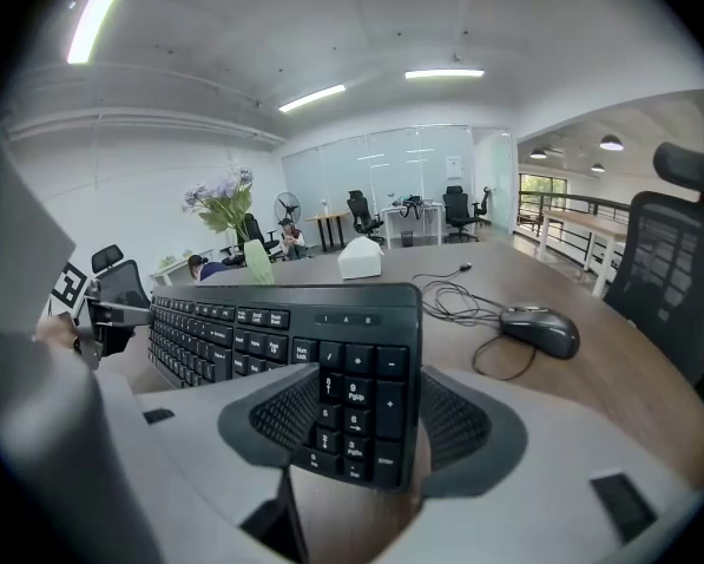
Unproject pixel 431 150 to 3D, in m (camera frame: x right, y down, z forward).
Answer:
(1.537, -2.636, 2.840)

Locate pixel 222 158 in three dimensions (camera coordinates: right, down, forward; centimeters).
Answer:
(-251.0, -230.3, 257.7)

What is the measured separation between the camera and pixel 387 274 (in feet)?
1.299

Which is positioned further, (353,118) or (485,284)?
(353,118)

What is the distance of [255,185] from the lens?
3.407 meters

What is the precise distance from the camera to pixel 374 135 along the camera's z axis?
3.018 m

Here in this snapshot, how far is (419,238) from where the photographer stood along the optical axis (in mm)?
3393

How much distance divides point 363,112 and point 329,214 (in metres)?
2.347

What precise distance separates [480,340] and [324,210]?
3760mm

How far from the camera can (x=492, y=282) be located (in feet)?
0.923

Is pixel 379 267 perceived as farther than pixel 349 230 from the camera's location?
No

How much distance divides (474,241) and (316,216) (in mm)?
3120

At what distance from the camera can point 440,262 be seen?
0.402 metres

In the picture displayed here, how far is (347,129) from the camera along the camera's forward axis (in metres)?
3.105

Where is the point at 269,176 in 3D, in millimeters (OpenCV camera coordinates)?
(-2018, -2510, 3720)

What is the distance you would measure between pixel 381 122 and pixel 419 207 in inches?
85.28

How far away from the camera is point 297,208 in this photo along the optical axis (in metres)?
3.807

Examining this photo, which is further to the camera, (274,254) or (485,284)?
(274,254)

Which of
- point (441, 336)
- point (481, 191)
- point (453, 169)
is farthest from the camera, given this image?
point (481, 191)

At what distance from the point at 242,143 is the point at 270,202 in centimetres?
147.6

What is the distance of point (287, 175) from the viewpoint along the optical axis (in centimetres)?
390.7

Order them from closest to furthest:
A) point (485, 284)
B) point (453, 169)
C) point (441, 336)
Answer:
point (441, 336)
point (485, 284)
point (453, 169)

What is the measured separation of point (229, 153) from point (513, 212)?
5.991 m
